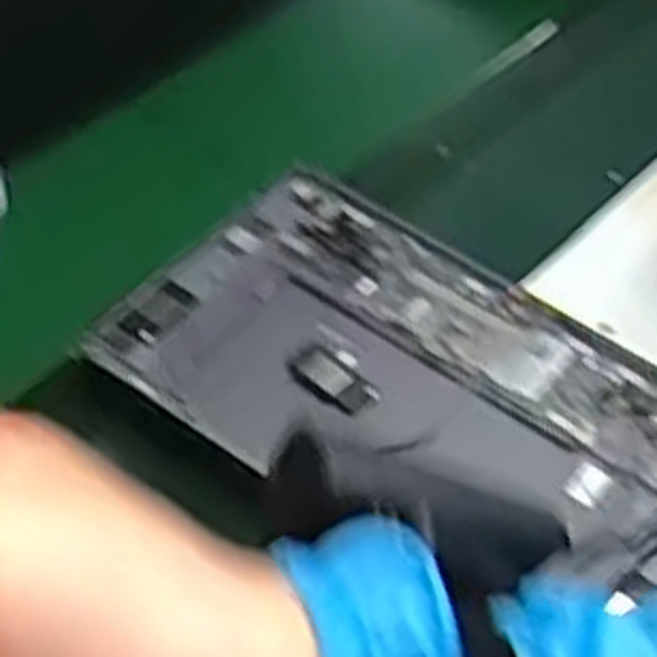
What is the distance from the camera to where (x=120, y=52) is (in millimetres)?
871

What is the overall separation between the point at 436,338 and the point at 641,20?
12.93 inches

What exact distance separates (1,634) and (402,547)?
86 mm

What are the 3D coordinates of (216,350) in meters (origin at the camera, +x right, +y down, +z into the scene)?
(-0.048, 0.010, 0.576)

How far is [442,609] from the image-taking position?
27.5cm

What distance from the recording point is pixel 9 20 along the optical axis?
2.758 ft

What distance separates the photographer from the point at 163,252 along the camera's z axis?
0.770 metres

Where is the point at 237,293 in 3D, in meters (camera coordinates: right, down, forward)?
(-0.041, -0.015, 0.600)

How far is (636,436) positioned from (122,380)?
22.1 centimetres

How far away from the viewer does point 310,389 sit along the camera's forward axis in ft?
1.880

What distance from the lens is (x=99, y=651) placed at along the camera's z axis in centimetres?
25.0

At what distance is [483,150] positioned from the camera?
2.384 ft

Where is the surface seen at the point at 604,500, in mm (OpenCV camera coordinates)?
(113, 71, 561)

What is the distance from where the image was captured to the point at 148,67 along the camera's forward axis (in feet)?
2.885

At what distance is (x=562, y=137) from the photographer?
2.433ft
